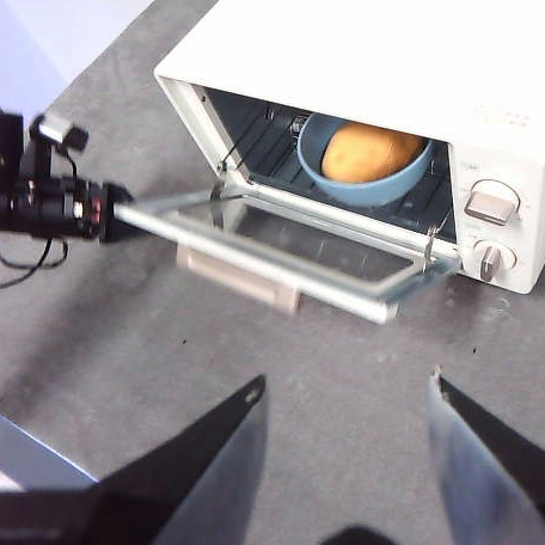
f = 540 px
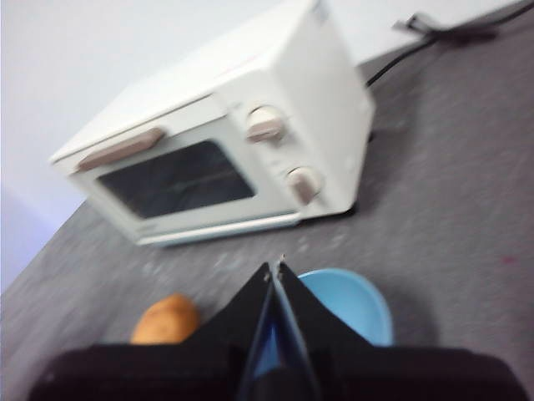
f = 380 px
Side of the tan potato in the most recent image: left.
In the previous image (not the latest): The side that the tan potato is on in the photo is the right.
